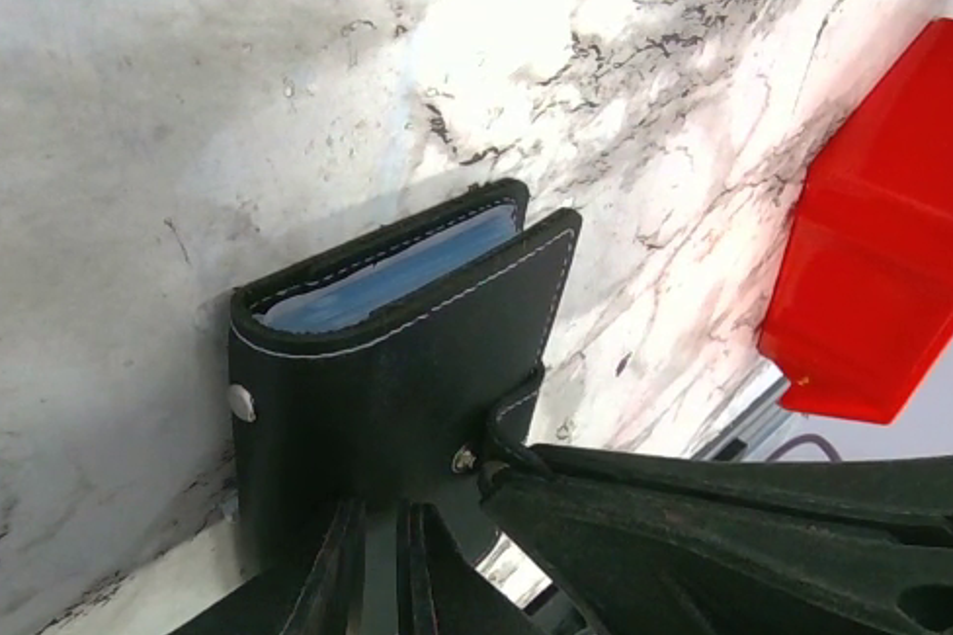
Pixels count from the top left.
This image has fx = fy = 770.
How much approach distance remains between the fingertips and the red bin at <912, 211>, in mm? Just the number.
171

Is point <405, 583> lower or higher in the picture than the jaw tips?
Lower

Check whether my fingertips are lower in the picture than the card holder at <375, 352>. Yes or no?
Yes

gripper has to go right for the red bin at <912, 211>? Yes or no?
Yes

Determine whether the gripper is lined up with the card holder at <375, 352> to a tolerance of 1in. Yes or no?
No

